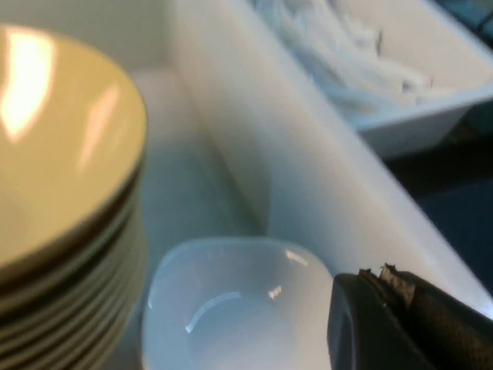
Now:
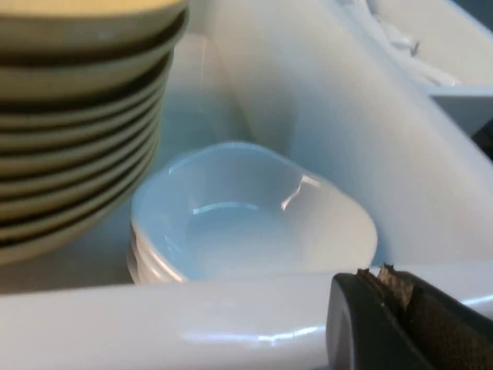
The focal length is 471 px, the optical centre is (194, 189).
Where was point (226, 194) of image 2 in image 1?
[220, 289]
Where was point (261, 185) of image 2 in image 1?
[250, 270]
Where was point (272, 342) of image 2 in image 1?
out of view
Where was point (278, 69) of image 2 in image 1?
[246, 128]
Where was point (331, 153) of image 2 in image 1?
[310, 216]
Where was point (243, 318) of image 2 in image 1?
out of view
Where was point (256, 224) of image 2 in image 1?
[253, 313]
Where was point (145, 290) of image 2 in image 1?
out of view
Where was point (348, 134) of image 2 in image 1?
[320, 202]
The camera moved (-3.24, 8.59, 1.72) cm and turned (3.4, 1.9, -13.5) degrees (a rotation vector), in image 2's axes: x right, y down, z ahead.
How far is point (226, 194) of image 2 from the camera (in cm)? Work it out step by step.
In image 1: (220, 289)
Lens distortion: small
With the camera's turn undone = (220, 289) rotated by (-3.4, -1.9, 13.5) degrees = (177, 320)
Parallax in y = 320 − 194 = 126 px
Pixels from centre = 320 − 189 = 131 px
Depth = (focal length × move down − pixels from centre × move ahead) / parallax = (471 × 8.59 − 131 × 1.72) / 126 = (4045.89 − 225.32) / 126 = 3820.57 / 126 = 30.3 cm
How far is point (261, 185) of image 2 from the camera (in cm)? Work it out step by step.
In image 1: (250, 270)
Lens distortion: small
With the camera's turn undone = (250, 270) rotated by (-3.4, -1.9, 13.5) degrees = (211, 308)
Parallax in y = 308 − 185 = 123 px
Pixels from centre = 308 − 189 = 119 px
Depth = (focal length × move down − pixels from centre × move ahead) / parallax = (471 × 8.59 − 119 × 1.72) / 123 = (4045.89 − 204.68) / 123 = 3841.21 / 123 = 31.2 cm
